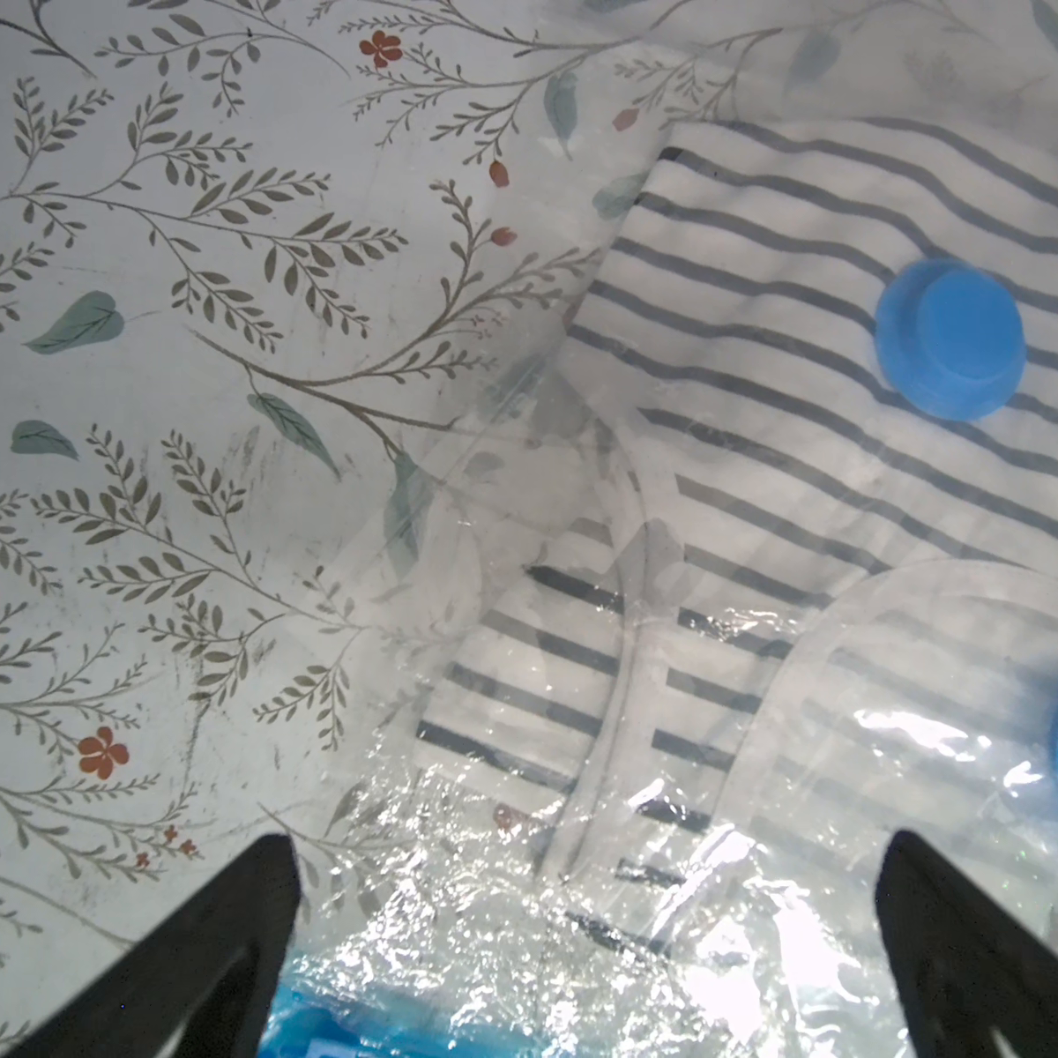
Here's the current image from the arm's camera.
For the blue cap at (949, 338) to be kept by the crop, which half of the frame should be trimmed off, left or right?
Left
For the blue cap at (949, 338) to be deleted by the crop, which half of the frame should be trimmed off, right or left?
Right
Which way should the table cover at (12, 459) slide to reach the farther side edge of the photo, right or left?
Right
